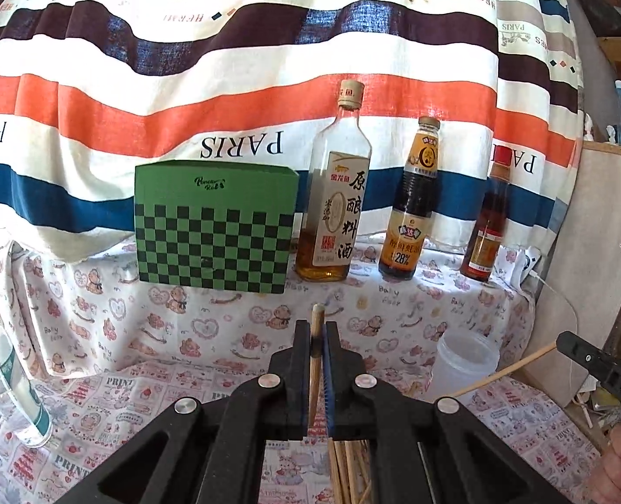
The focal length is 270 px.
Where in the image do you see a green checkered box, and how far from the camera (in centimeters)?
(215, 226), 25.8 centimeters

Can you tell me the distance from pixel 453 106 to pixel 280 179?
0.276m

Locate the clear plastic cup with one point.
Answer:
(462, 363)

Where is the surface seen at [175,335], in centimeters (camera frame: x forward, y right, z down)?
(31.2, -18.0, 11.0)

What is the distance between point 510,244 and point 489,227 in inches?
2.42

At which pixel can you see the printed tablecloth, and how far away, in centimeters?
[108, 409], 22.9 centimeters

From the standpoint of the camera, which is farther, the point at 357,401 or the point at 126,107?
the point at 126,107

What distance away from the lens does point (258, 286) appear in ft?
0.959

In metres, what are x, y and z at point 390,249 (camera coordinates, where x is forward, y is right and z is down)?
(0.385, 0.119, -0.004)

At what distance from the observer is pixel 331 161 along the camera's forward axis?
0.288 meters

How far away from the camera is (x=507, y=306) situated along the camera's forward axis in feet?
1.302

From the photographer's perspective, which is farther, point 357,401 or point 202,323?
point 202,323

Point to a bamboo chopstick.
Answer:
(315, 361)

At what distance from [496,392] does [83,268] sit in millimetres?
675

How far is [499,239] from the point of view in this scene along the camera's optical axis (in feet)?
1.306

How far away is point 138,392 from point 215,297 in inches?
6.86

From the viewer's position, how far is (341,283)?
1.134 ft

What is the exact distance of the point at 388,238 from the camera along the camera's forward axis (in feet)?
1.278

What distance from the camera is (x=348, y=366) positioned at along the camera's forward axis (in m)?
0.086

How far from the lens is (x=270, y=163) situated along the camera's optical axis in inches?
14.00

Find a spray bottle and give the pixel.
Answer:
[12,383]
